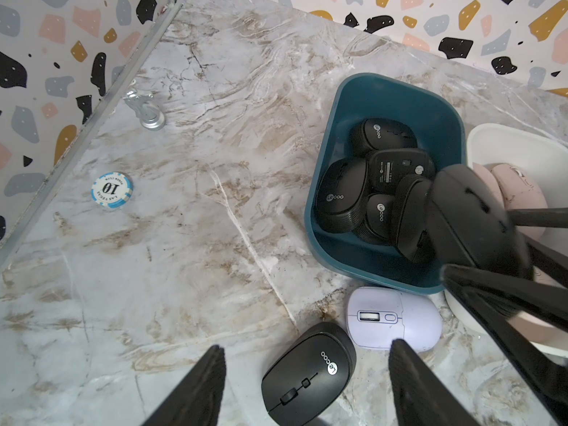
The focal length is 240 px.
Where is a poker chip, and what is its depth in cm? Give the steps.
Pixel: (113, 188)
Edges: (112, 172), (112, 208)
Apparent size = 208 − 172 = 36 px
True size ≈ 4.1 cm
Depth = focal length × true size / apparent size = 240 × 4.1 / 36 = 27.3 cm
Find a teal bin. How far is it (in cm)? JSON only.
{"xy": [371, 96], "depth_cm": 32.7}
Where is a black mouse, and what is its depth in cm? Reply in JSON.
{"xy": [306, 379], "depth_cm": 22.2}
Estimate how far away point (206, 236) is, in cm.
28.2
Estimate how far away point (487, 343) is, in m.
0.282
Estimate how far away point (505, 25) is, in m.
0.413
